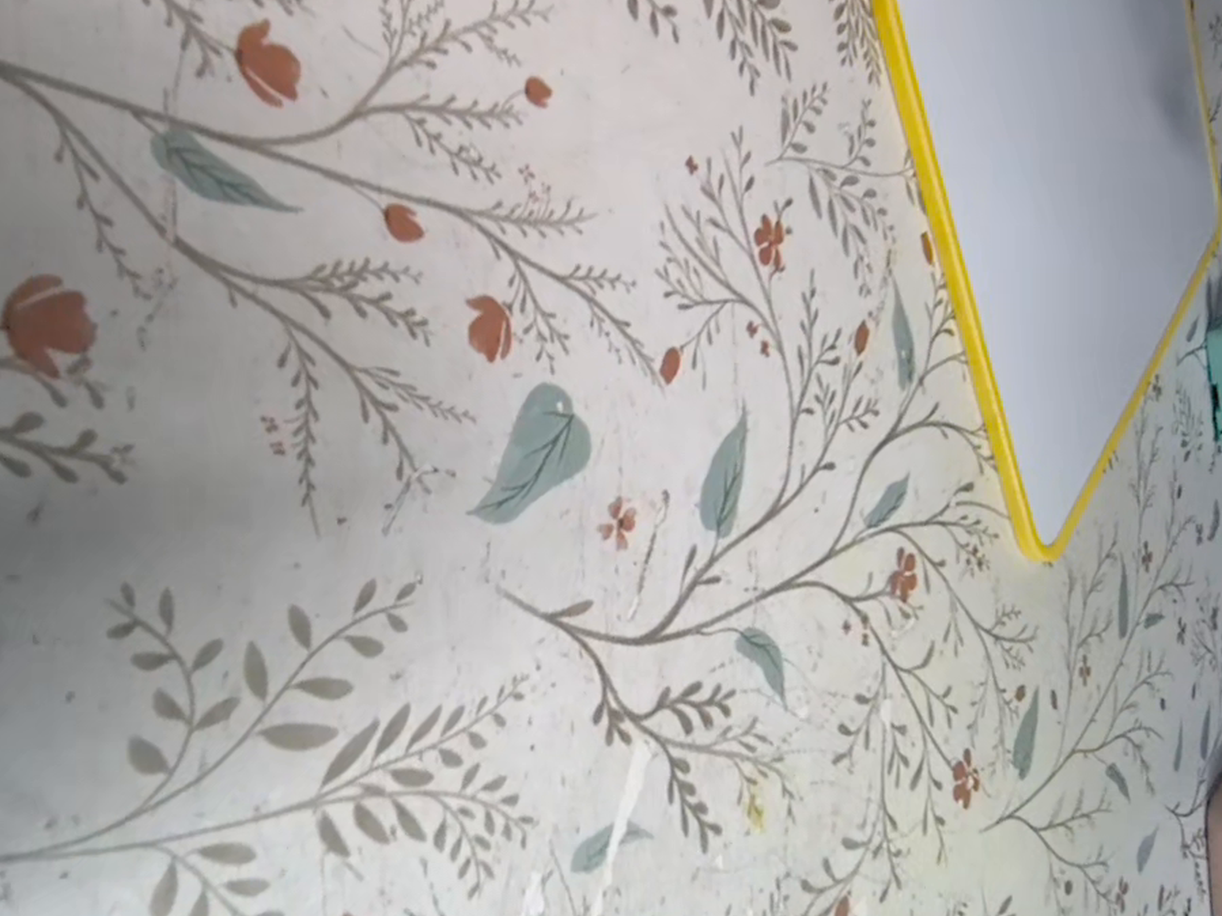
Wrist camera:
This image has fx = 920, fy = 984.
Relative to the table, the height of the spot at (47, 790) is 0.0 cm.
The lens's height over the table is 13.5 cm.
